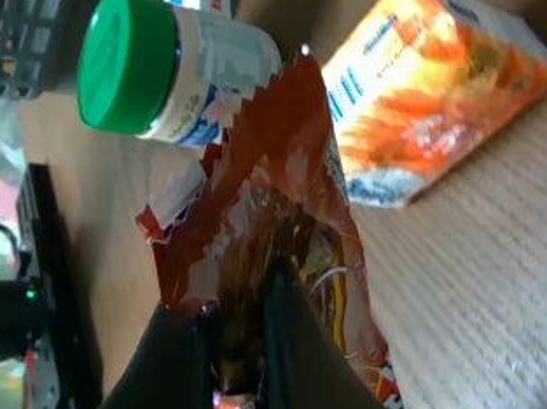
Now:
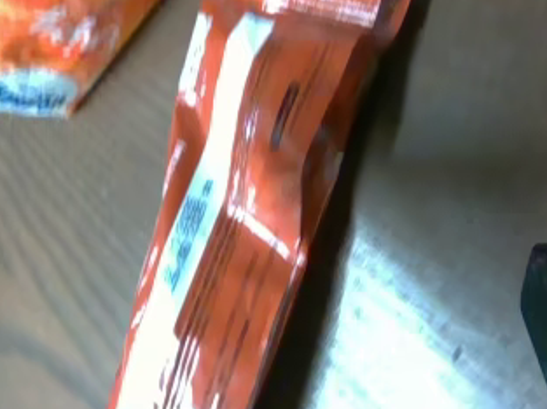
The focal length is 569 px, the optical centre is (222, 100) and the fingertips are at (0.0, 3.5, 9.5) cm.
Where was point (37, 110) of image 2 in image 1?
[380, 202]
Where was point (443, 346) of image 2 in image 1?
out of view
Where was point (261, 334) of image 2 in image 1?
out of view
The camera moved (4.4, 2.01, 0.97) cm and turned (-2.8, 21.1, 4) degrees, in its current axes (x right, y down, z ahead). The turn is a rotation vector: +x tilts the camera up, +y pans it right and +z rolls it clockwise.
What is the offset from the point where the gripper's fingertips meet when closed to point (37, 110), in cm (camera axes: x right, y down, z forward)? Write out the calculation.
Same point in image 1: (380, 202)
Lens distortion: small
Without the rotation = (380, 202) rotated by (2.8, -21.1, -4) degrees = (172, 167)
Shift in x = 172 − 37 = 135 px
Pixels from centre = 172 − 222 = -50 px
Depth = (focal length × move right − pixels from centre × move ahead) / shift = (569 × 4.4 − (-50) × 0.97) / 135 = (2503.6 − (-48.5)) / 135 = 2552.1 / 135 = 18.9 cm
Right of the camera = (x − centre x) × depth / focal length = (37 − 222) × 18.9 / 569 = -6.1 cm
Down from the camera = (y − centre y) × depth / focal length = (110 − 100) × 18.9 / 569 = 0.3 cm
Offset = (right, down, depth) − fingertips = (-6.1, 0.3, 18.9) − (0.0, 3.5, 9.5) = (-6.1, -3.2, 9.4) cm
Between the fingers? no
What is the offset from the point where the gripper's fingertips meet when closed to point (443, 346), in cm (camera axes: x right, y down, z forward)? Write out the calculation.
Same point in image 1: out of view, so can't triangulate
Estimated depth ≈ 12.0 cm
Right of the camera = (x − centre x) × depth / focal length = (443 − 222) × 12.0 / 569 = 4.7 cm
Down from the camera = (y − centre y) × depth / focal length = (346 − 100) × 12.0 / 569 = 5.2 cm
Offset = (right, down, depth) − fingertips = (4.7, 5.2, 12.0) − (0.0, 3.5, 9.5) = (4.7, 1.7, 2.5) cm
Between the fingers? no
